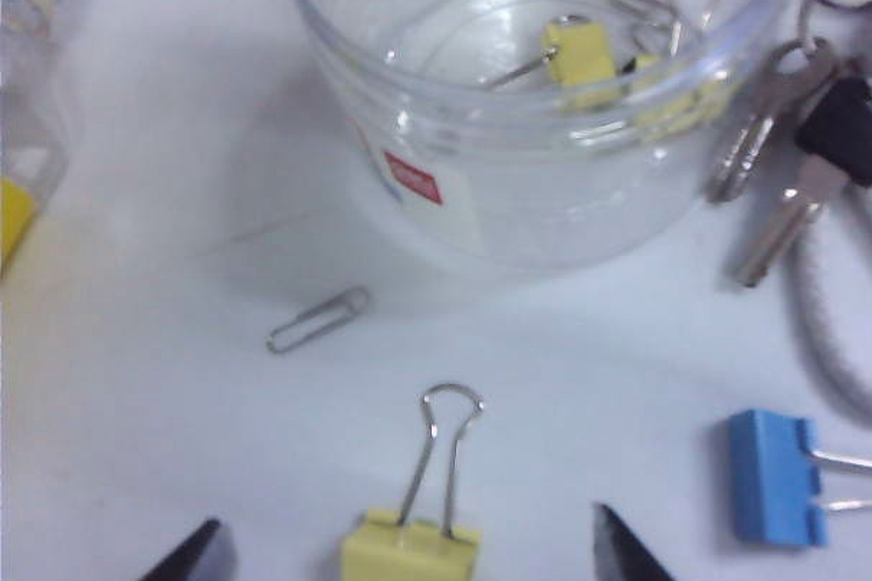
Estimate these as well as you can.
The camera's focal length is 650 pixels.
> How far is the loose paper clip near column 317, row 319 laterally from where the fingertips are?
3.1 cm left
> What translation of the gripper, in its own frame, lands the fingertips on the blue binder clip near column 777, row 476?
7.0 cm right, 2.1 cm down, 3.1 cm forward
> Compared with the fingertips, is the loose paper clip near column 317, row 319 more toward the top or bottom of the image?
top
